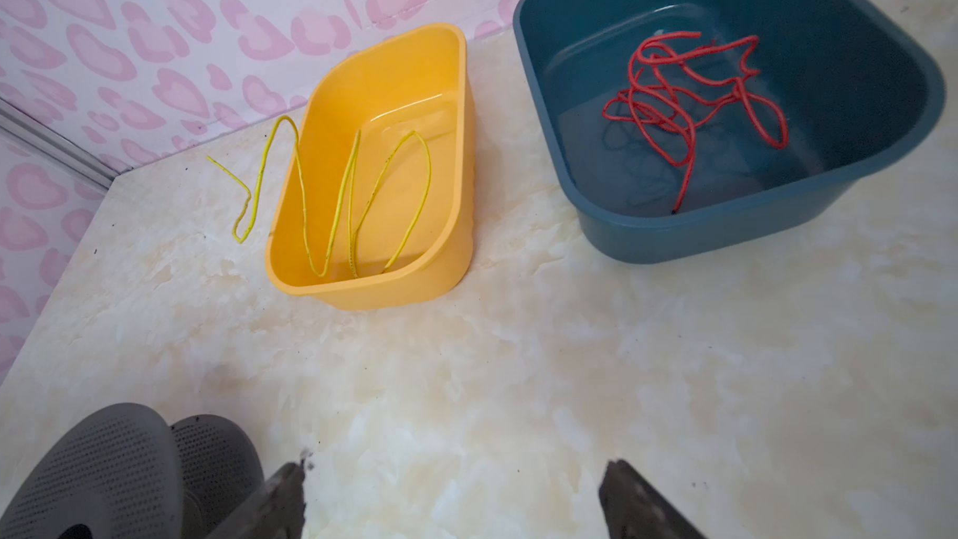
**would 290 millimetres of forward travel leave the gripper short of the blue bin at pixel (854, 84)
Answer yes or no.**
No.

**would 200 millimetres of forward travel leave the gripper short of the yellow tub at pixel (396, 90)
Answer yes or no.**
Yes.

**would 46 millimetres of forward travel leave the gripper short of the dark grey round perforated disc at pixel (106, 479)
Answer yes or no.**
Yes.

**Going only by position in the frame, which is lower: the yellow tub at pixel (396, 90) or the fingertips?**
The fingertips.

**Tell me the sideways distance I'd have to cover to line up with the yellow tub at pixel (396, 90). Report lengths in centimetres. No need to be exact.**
5 centimetres left.

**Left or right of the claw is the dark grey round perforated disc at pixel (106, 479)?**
Left.

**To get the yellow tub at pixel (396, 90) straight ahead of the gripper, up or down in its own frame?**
Up.

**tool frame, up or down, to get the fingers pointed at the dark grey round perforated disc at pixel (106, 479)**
Down.

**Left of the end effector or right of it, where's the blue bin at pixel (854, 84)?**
Right.

